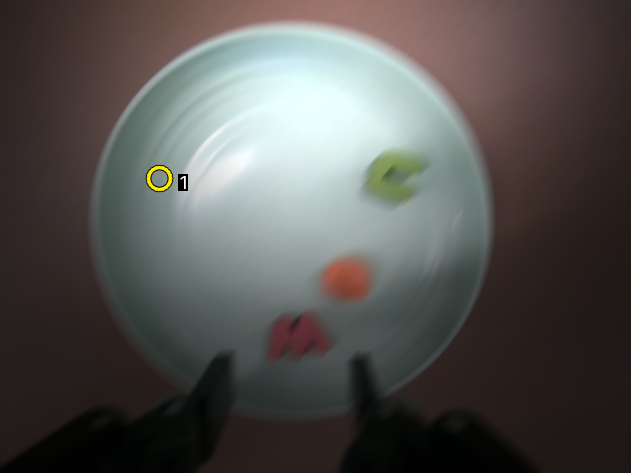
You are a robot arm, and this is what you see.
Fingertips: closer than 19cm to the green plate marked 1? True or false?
True
